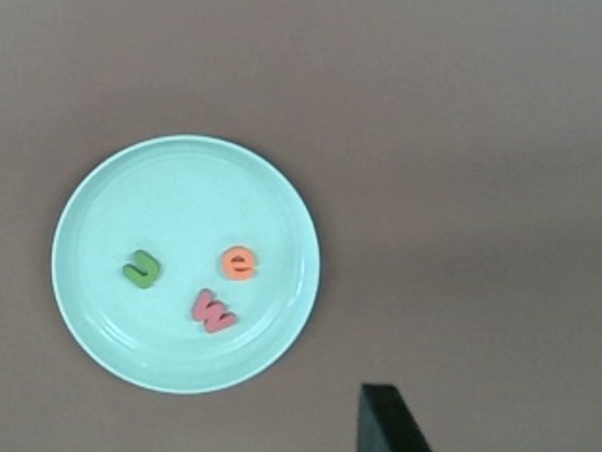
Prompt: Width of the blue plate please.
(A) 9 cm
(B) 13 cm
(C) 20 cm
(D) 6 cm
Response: (C)

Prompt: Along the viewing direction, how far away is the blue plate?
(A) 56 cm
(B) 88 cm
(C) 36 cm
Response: (A)

